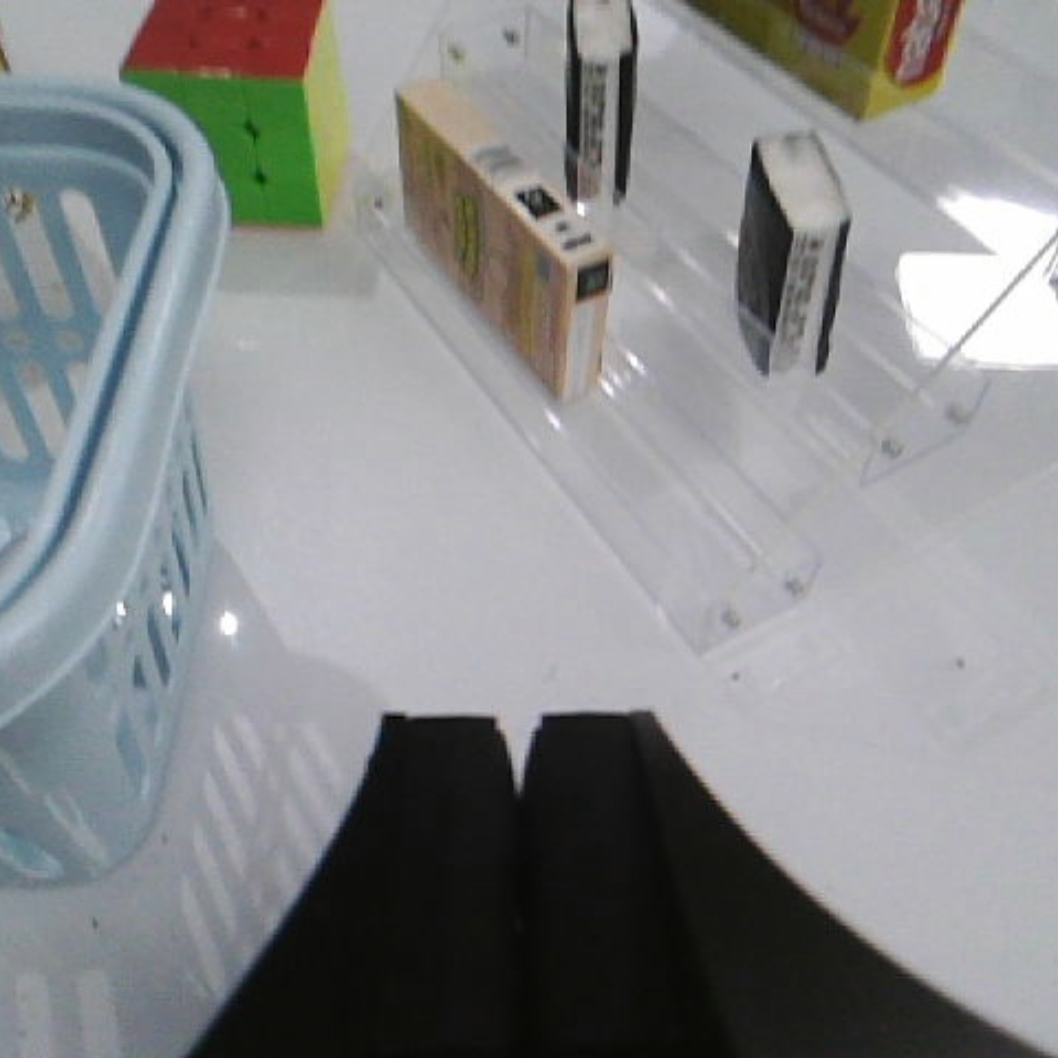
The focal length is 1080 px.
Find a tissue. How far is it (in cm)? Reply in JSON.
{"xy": [792, 252], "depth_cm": 36.6}
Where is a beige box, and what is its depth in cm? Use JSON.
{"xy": [503, 232], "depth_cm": 47.1}
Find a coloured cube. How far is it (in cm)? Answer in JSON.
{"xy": [245, 100], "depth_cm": 52.1}
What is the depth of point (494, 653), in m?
0.425
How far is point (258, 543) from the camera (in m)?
0.456
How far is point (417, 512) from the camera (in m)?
0.467
